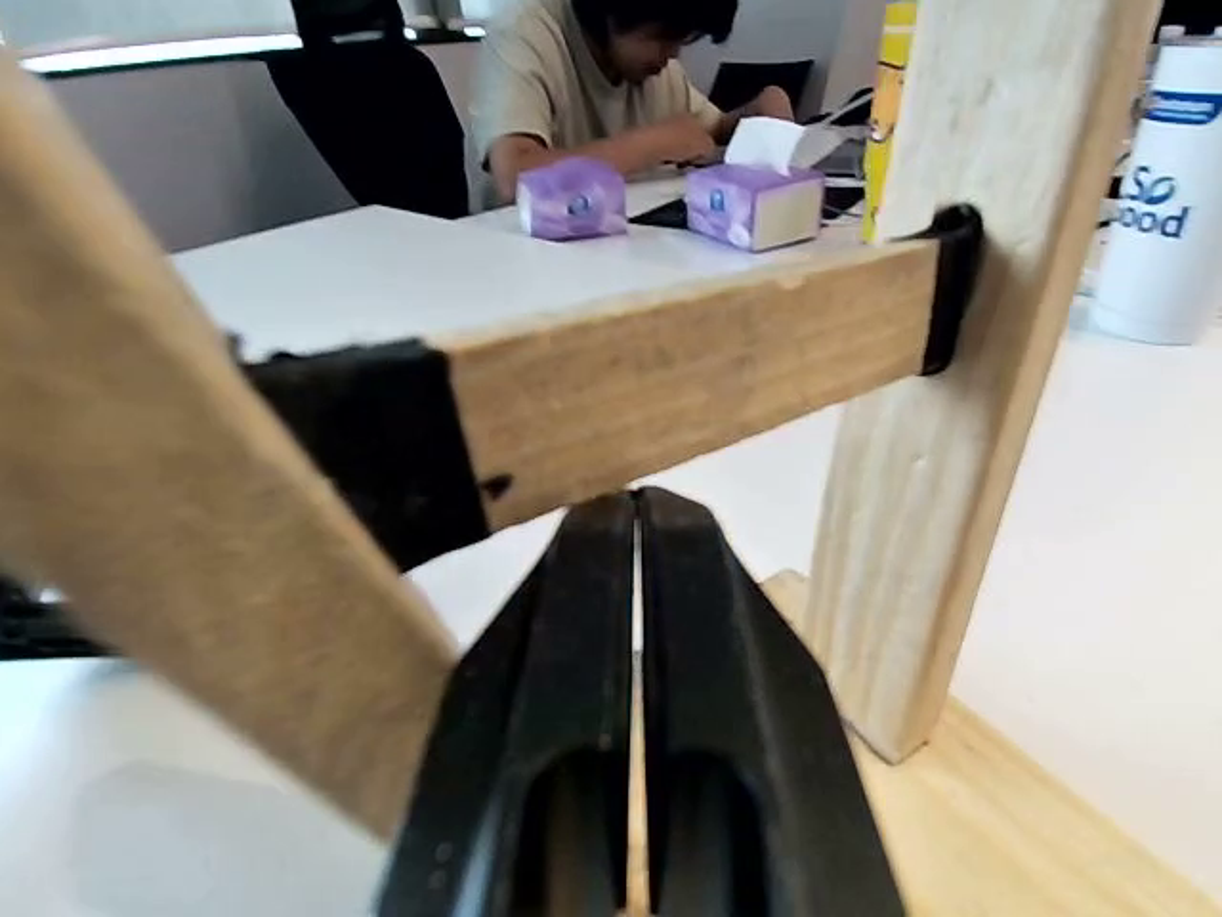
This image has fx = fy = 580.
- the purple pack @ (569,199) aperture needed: 0.088 m.
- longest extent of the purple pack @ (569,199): 0.125 m.
